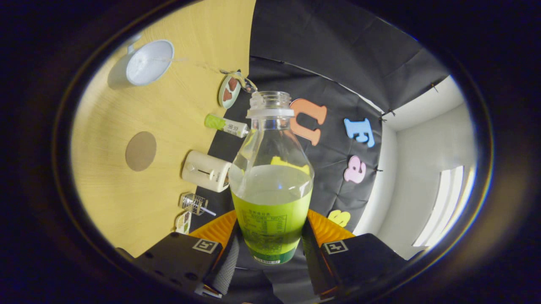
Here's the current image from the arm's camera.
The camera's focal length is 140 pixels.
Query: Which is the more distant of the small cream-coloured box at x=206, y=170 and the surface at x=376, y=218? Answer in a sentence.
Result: Of the small cream-coloured box at x=206, y=170 and the surface at x=376, y=218, the more distant from the viewpoint is the surface at x=376, y=218.
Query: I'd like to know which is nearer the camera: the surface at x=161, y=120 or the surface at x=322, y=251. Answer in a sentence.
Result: In the depth comparison of the surface at x=161, y=120 and the surface at x=322, y=251, the closer one is the surface at x=322, y=251.
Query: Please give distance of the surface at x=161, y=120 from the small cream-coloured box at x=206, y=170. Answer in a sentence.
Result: In the real scene, the surface at x=161, y=120 and the small cream-coloured box at x=206, y=170 are separated by 11.1 inches, point to point.
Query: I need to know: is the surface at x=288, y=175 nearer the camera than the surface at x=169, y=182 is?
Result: Yes.
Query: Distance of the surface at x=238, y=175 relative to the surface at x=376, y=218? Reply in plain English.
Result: Straight-line distance, the surface at x=376, y=218 to the surface at x=238, y=175: 73.5 inches.
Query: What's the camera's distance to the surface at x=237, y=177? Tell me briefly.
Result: The surface at x=237, y=177 sits 3.6 inches from the camera.
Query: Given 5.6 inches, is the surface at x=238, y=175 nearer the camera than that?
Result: Yes.
